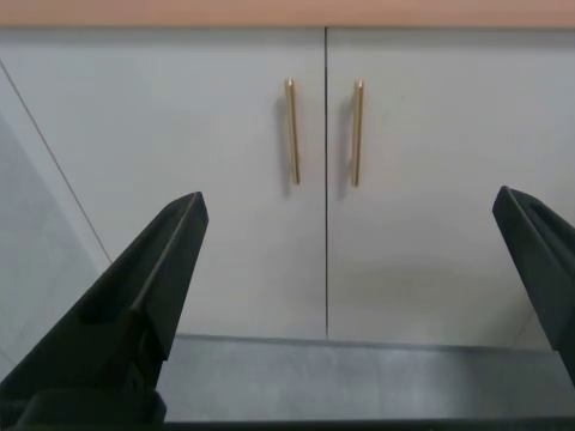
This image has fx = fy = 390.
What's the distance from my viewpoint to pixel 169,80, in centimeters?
46.4 cm
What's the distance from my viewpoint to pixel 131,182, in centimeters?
58.0 cm
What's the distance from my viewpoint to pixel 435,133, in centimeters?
46.5 cm
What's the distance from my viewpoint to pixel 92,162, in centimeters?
56.4 cm
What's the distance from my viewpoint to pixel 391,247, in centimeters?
60.8 cm
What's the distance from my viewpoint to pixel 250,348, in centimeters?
89.9 cm
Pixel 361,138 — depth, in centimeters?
45.3 cm
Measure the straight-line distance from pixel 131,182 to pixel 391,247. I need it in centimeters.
39.9 cm
